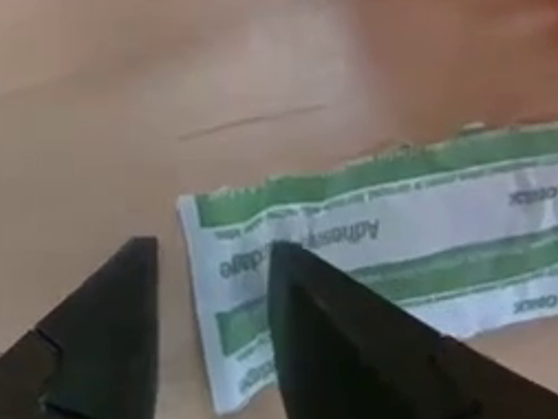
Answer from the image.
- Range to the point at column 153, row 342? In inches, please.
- 3.5 inches
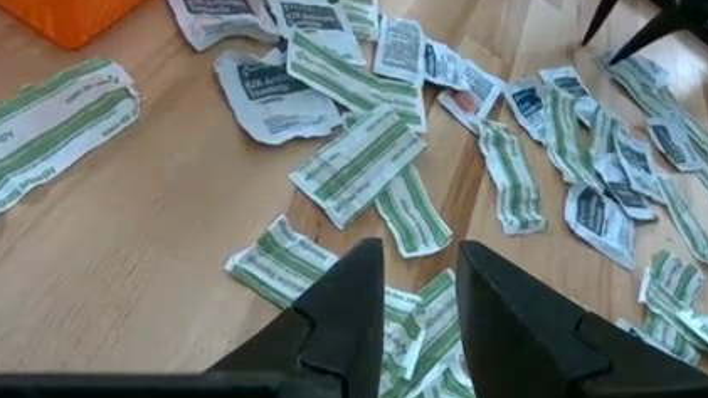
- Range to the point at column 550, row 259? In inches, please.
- 12.1 inches
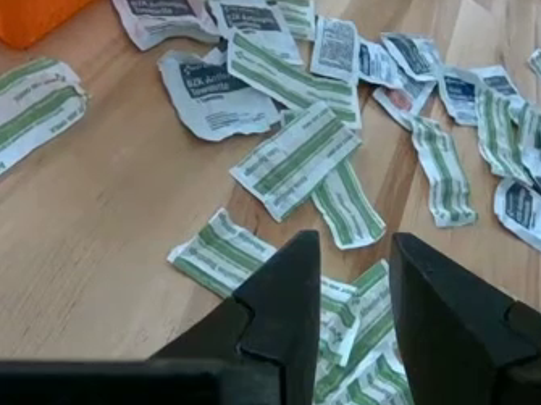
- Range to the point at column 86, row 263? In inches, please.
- 8.0 inches
